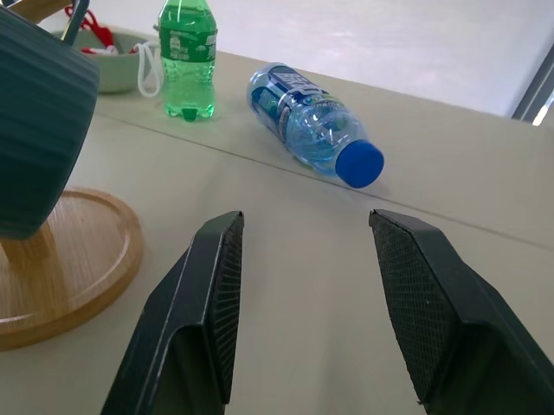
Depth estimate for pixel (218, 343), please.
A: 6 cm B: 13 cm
A: 6 cm
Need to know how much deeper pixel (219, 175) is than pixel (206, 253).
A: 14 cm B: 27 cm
B: 27 cm
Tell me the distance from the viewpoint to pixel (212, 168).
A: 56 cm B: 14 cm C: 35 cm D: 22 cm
C: 35 cm
